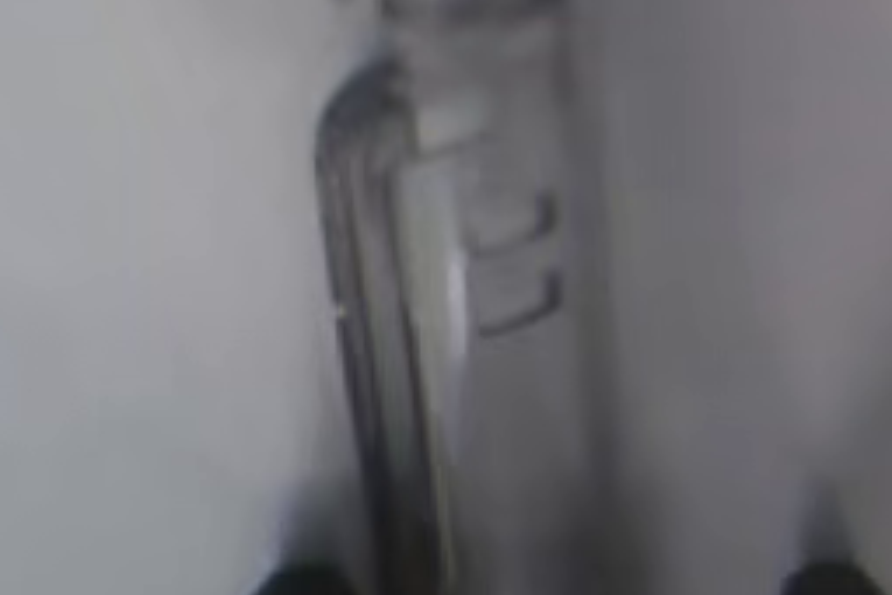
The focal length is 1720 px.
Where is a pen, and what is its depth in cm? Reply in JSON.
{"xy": [452, 176], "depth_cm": 9.5}
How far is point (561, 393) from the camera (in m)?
0.101
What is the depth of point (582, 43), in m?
0.097
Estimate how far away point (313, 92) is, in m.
0.101
